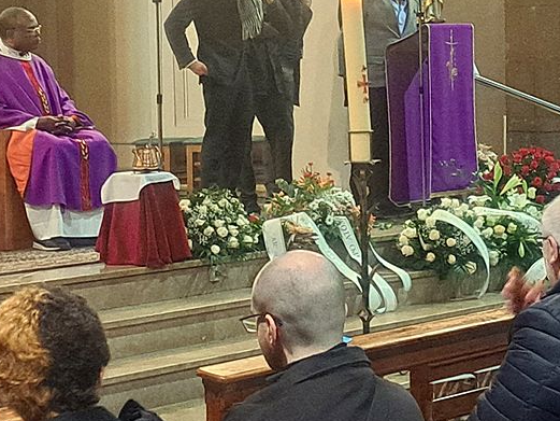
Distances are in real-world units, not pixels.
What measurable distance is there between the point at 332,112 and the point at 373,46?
136cm

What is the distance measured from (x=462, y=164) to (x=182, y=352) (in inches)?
127

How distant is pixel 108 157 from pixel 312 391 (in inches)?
215

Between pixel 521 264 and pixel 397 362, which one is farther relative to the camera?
pixel 521 264

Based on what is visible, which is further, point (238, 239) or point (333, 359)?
point (238, 239)

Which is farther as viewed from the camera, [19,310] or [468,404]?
[468,404]

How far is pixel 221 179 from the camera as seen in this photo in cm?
854

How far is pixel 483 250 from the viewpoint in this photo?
298 inches

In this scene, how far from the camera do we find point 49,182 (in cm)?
755

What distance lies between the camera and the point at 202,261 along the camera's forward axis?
7.00 meters

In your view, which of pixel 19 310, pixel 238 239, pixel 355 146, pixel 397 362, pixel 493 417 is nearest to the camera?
pixel 19 310

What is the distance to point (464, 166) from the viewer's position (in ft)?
29.4

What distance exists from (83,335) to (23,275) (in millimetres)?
4269

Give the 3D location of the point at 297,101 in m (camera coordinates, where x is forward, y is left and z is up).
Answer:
(9.18, -0.11, 0.71)

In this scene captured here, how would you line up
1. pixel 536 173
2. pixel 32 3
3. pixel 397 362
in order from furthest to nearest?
pixel 32 3 > pixel 536 173 > pixel 397 362

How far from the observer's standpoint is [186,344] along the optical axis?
646 centimetres

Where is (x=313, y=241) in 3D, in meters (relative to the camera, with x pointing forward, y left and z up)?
(7.17, -0.17, -0.16)

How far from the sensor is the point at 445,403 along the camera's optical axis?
410 cm

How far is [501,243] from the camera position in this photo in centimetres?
780

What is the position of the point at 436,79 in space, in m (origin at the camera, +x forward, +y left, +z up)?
(8.87, -1.00, 0.84)

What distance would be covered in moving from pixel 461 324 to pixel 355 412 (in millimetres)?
1611

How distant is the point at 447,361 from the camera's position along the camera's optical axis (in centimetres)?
405

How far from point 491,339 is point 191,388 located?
2.14 metres
